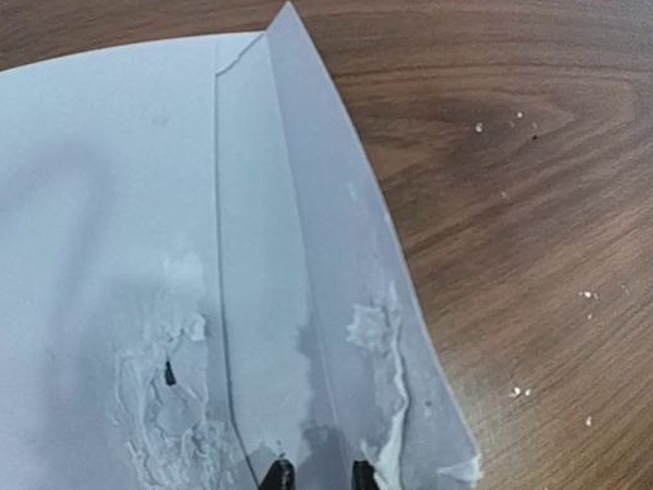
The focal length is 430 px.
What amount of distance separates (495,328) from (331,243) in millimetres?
61

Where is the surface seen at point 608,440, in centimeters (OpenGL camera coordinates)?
(11.6, -7.9, -13.5)

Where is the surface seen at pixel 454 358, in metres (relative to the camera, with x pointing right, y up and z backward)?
(0.039, -0.034, -0.121)

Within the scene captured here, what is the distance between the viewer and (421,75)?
0.438 ft

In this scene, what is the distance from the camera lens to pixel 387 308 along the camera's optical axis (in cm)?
11.2

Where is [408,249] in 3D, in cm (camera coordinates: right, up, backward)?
(2.4, -0.1, -12.2)

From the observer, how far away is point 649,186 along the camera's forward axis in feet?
0.53

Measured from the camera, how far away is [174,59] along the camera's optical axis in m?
0.11

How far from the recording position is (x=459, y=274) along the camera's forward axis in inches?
4.95

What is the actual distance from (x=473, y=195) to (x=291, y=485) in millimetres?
101

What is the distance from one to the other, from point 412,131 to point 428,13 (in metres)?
0.05

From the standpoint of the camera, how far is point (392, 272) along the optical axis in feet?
0.38

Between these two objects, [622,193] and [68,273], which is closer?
[68,273]

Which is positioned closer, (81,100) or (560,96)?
(81,100)

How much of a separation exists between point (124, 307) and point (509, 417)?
0.401 feet

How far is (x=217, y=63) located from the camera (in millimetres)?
116

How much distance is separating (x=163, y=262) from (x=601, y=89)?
7.75 inches

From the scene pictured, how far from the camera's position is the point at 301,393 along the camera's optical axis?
0.11 m

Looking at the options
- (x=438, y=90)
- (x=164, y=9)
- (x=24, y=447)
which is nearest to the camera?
(x=24, y=447)

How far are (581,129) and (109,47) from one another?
178 mm

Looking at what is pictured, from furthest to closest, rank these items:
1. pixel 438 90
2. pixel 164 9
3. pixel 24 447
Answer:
pixel 438 90, pixel 164 9, pixel 24 447

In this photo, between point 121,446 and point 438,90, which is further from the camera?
point 438,90

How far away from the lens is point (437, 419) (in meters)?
0.11
